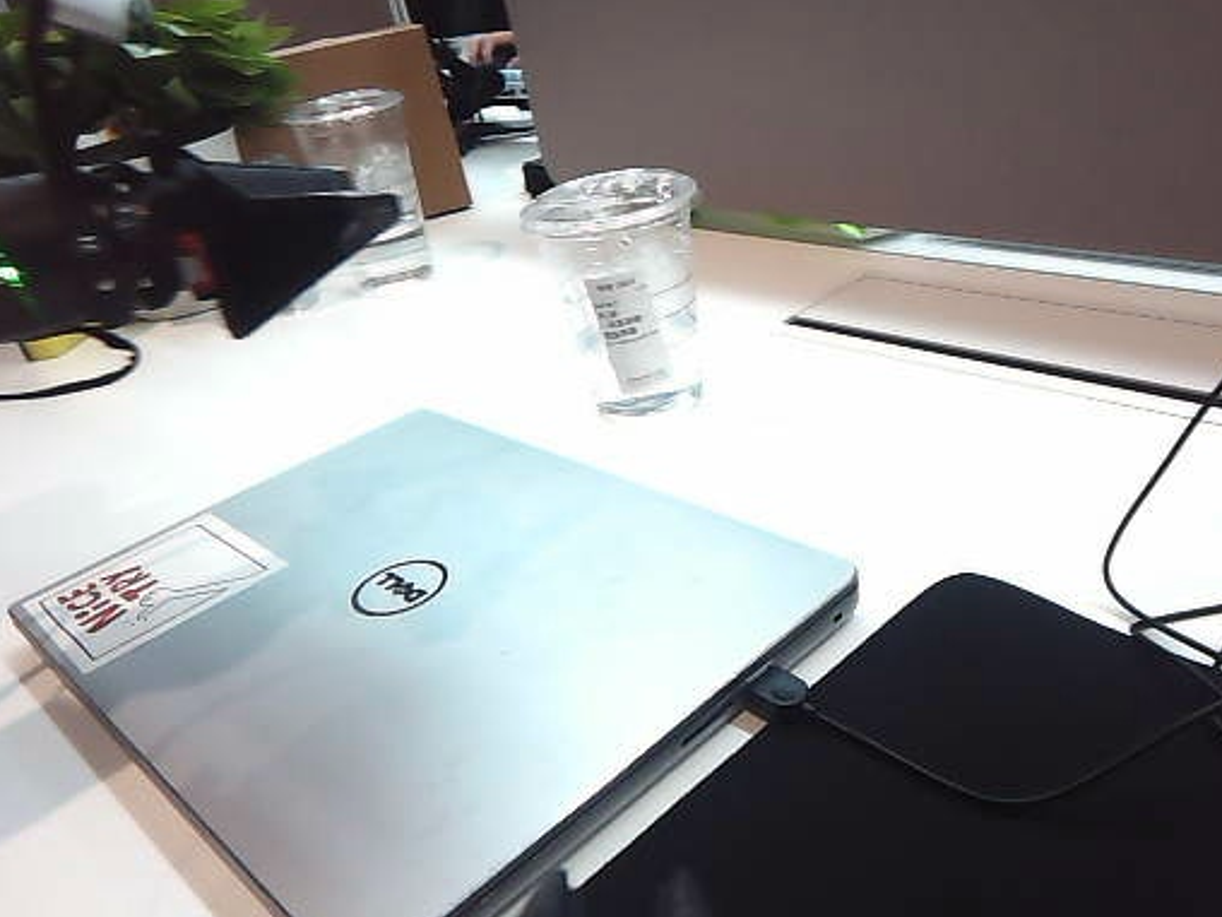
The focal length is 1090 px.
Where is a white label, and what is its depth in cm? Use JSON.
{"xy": [104, 612], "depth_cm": 48.8}
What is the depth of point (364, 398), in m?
0.715
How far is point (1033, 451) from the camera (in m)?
0.525
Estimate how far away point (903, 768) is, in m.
0.348
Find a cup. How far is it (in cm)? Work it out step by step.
Position in the image: (612, 229)
Endpoints: (608, 172), (614, 413)
Size in the image = sqrt((614 - 608)^2 + (413 - 172)^2) = 241 px
Real size ≈ 13.4 cm
Distance = focal length * real size / size in the image = 1090 * 13.4 / 241 = 60.6 cm
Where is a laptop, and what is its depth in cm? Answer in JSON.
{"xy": [419, 655], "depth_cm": 42.1}
